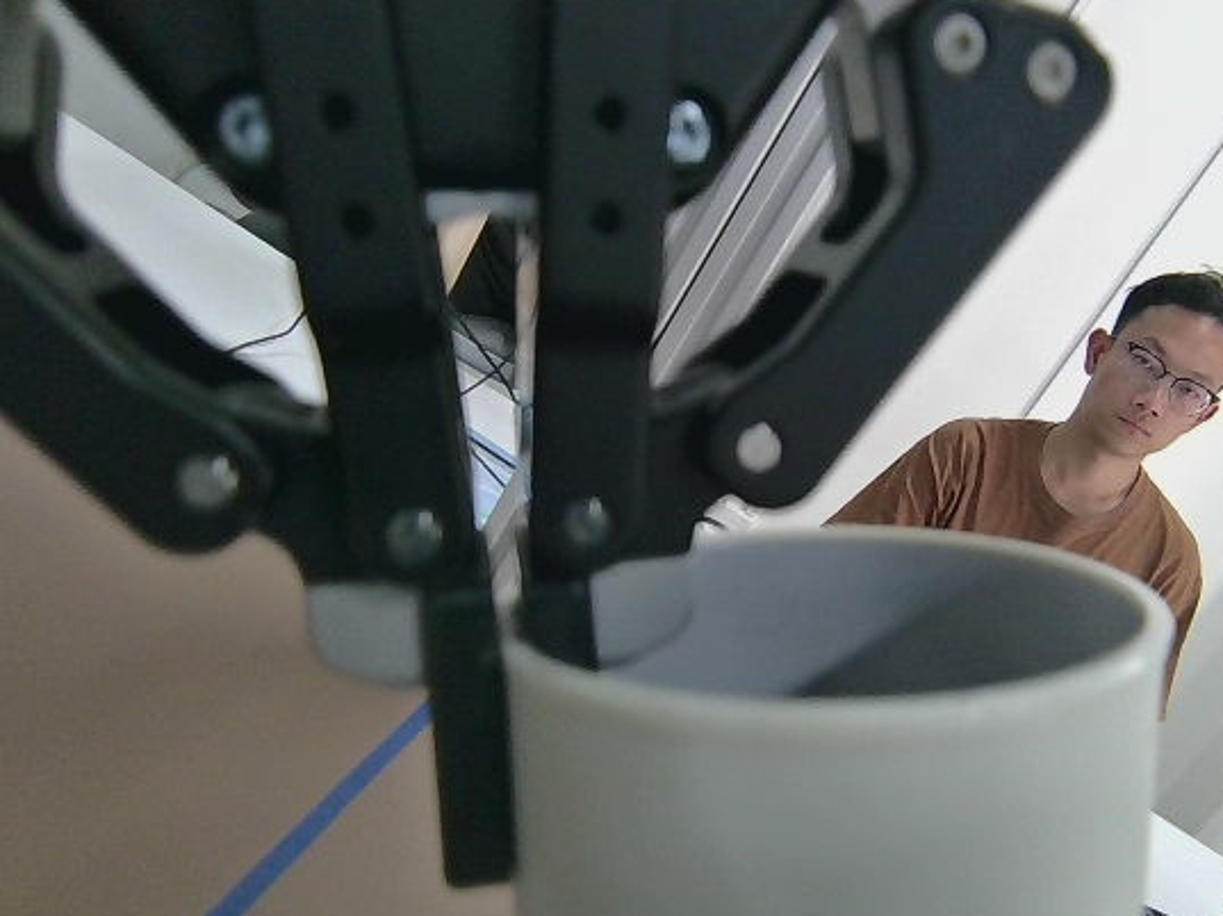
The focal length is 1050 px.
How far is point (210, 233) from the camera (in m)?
1.251
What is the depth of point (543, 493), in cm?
10.2
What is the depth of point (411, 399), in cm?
9.8
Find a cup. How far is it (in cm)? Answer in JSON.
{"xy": [836, 800], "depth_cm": 8.9}
